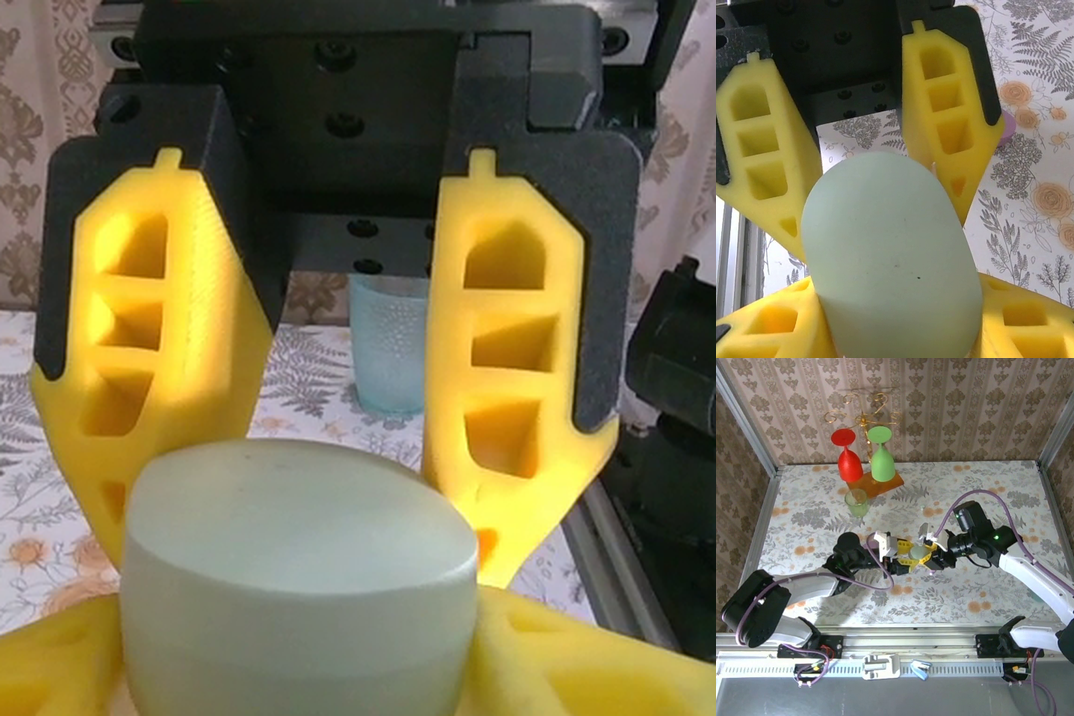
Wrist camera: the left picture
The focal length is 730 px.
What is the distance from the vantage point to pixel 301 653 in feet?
0.212

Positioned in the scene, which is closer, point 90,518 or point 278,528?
point 278,528

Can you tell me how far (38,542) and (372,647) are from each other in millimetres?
374

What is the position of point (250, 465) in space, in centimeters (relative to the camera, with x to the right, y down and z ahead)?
(-1.4, 1.3, 9.1)

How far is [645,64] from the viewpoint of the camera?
0.121 m

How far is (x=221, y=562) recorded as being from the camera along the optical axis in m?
0.068

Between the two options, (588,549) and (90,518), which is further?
(588,549)

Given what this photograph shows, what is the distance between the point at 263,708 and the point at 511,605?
0.031m

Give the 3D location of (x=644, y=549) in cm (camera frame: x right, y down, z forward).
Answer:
(15.4, 10.4, 41.1)

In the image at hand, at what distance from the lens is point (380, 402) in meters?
0.527

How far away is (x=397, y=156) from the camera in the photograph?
0.131 m

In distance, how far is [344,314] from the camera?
2.336ft

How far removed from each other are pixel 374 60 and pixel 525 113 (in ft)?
0.084

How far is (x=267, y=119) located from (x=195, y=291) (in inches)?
1.51

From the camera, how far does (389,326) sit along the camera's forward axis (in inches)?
19.39

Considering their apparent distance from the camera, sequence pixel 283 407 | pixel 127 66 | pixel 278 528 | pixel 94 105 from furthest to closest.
pixel 94 105
pixel 283 407
pixel 127 66
pixel 278 528

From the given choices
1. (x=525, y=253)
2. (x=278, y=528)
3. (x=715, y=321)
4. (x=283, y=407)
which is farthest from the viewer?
(x=283, y=407)

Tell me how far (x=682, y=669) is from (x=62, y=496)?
414mm

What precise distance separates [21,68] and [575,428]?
25.93 inches

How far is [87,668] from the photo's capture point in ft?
0.222

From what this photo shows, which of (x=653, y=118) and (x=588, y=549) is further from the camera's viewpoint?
(x=588, y=549)

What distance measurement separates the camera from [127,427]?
11.2 cm

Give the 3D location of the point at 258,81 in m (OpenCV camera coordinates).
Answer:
(-0.016, -0.045, 0.118)
